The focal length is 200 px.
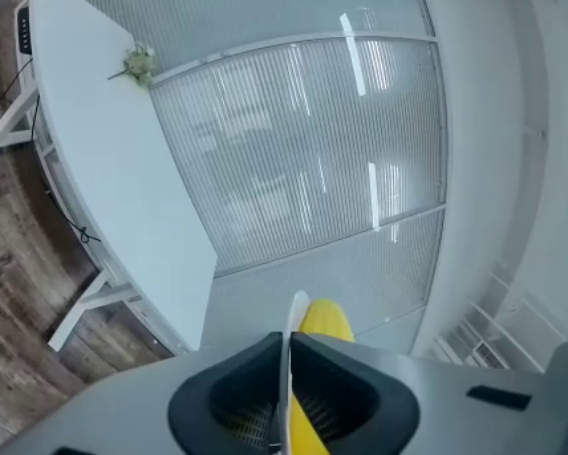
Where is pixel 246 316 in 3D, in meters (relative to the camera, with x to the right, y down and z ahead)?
(-0.277, 0.645, 1.361)

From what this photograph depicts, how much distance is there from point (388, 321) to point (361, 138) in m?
1.682

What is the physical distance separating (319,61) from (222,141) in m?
0.608

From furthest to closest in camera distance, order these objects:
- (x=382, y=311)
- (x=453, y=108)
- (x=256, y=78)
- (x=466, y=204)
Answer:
(x=382, y=311), (x=466, y=204), (x=453, y=108), (x=256, y=78)

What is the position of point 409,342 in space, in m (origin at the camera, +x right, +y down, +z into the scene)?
(1.567, 1.431, 2.022)

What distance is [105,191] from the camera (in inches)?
15.75

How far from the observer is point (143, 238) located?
519 millimetres

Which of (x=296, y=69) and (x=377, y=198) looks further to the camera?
(x=377, y=198)

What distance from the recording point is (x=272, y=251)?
47.01 inches

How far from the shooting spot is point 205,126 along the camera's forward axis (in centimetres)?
86.9

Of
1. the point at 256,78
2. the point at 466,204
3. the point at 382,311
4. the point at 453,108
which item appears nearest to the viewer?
the point at 256,78

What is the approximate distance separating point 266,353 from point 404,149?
1.316 meters

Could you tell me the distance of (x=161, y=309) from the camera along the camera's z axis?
48.6cm

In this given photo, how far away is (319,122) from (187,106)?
0.634 metres

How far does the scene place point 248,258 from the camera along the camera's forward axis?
3.906ft

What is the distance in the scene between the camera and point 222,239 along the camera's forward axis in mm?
1119

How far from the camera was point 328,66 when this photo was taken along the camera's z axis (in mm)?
825

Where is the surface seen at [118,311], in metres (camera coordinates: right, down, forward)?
(-1.144, 0.561, 1.090)

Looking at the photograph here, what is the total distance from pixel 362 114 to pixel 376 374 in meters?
1.163

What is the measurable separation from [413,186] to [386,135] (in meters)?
0.390

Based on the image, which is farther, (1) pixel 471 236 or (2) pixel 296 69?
(1) pixel 471 236

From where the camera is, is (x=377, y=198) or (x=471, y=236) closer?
(x=377, y=198)

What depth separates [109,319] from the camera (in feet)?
3.232
